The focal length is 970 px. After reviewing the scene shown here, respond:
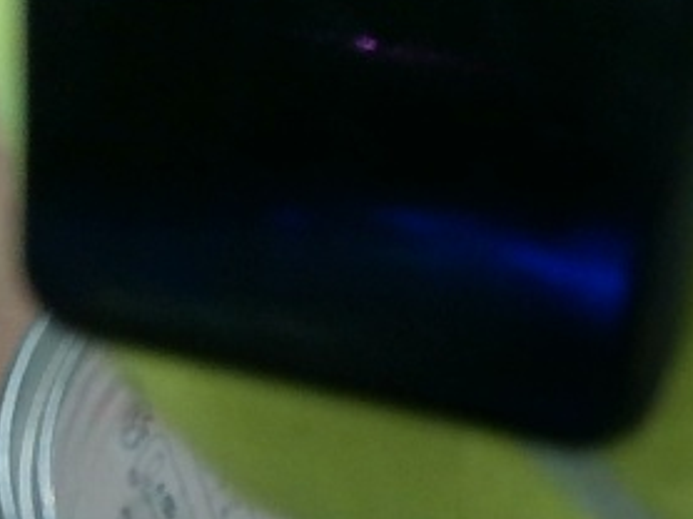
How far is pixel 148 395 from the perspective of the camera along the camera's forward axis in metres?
0.077

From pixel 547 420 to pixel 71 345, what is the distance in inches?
2.55

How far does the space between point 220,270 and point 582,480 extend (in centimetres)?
3.0

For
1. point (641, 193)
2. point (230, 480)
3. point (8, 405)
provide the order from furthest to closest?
point (8, 405) → point (230, 480) → point (641, 193)

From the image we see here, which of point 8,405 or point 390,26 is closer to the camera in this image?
point 390,26

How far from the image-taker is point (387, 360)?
0.064m

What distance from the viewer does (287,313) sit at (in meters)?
0.064

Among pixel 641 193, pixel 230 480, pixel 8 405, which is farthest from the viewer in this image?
pixel 8 405

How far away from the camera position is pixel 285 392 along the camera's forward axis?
7.0 cm

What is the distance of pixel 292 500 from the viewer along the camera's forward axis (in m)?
0.075

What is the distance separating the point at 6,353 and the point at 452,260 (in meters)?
0.328

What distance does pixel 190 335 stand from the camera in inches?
2.64

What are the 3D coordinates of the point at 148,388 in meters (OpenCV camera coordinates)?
(-0.015, 0.010, 0.076)

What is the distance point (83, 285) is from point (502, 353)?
1.09 inches

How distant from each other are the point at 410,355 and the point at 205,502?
0.079 metres

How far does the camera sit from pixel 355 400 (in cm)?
6.8

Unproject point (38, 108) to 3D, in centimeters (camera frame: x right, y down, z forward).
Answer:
(-1.9, -0.9, 6.6)

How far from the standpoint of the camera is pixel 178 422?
7.7 cm

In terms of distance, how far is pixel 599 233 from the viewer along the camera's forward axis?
59 mm

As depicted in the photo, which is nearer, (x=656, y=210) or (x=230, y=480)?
(x=656, y=210)

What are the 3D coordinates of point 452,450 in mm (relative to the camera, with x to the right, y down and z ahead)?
(8, 14, 69)
